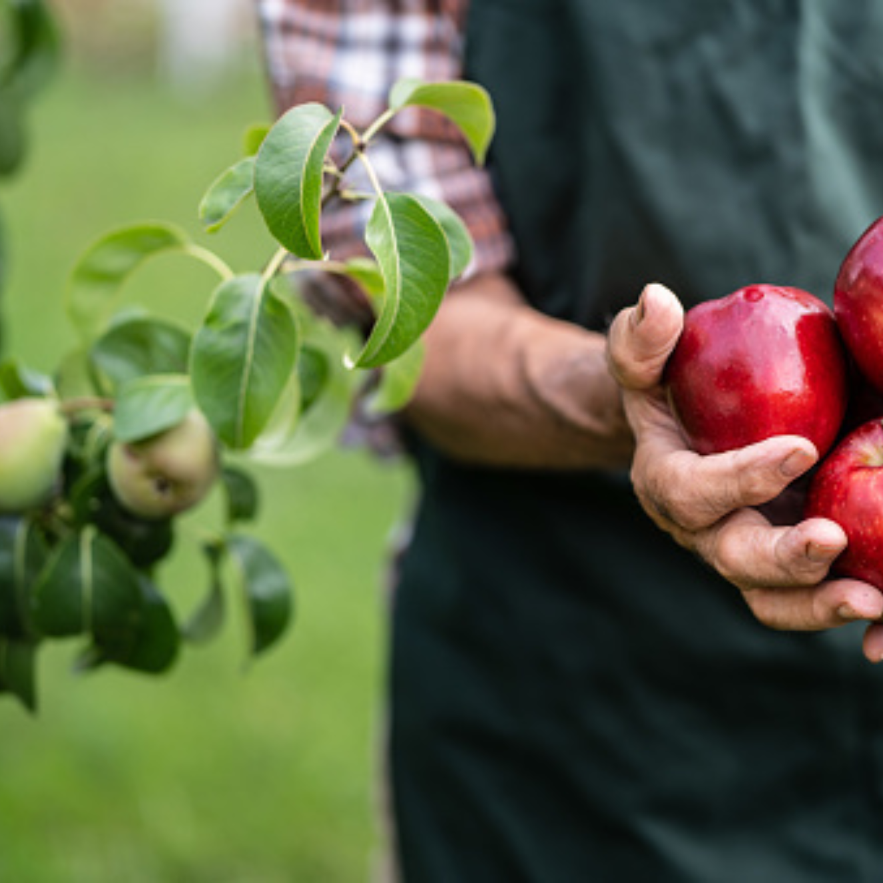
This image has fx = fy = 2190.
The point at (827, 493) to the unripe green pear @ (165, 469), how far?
25.9 centimetres
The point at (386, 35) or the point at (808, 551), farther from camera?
the point at (386, 35)
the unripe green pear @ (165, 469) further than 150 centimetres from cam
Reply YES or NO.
NO
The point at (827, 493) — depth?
83.0 centimetres
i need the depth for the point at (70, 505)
88.5 centimetres
